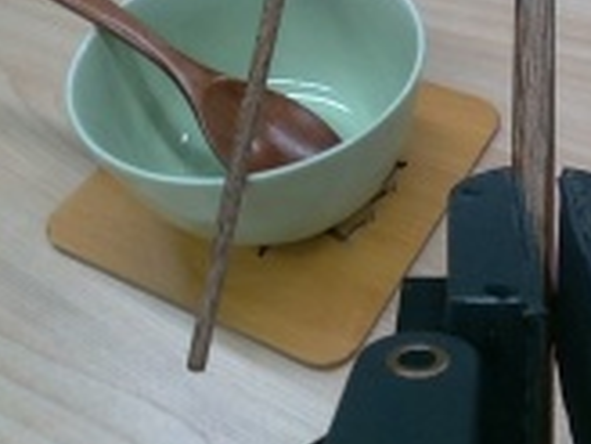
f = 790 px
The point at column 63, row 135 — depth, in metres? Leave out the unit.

0.371

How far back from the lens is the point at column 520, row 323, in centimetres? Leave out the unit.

7.3

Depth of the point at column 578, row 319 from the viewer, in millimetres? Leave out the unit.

81

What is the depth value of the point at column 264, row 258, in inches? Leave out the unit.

11.9

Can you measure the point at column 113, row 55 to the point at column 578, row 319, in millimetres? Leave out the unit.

252

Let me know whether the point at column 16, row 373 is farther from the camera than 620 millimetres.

No.

